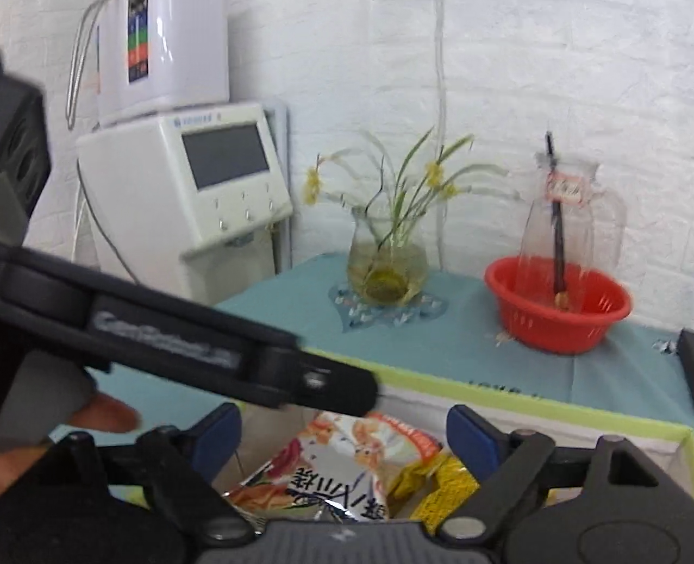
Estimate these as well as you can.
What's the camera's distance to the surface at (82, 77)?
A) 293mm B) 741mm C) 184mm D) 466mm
B

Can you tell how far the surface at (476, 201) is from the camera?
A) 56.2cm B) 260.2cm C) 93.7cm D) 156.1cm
A

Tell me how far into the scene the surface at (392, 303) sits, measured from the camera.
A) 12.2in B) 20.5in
B

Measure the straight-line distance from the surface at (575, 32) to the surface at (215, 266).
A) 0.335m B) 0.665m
B

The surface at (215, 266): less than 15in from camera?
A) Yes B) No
B

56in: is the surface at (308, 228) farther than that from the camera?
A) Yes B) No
B

